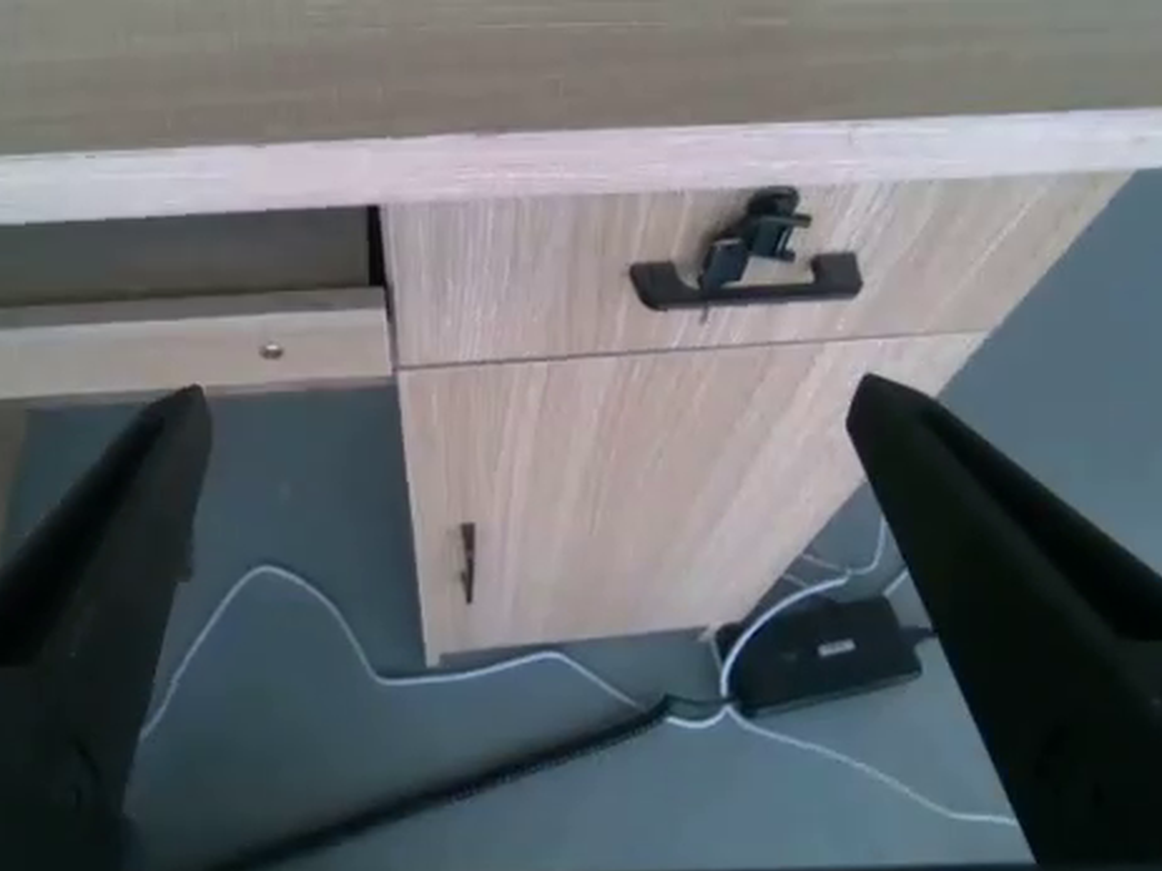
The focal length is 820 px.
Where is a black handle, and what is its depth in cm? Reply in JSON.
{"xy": [786, 292], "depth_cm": 37.4}
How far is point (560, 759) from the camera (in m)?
0.913
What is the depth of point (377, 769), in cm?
88.7
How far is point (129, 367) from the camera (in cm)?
39.6
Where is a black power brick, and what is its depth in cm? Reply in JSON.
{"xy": [819, 661], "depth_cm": 96.6}
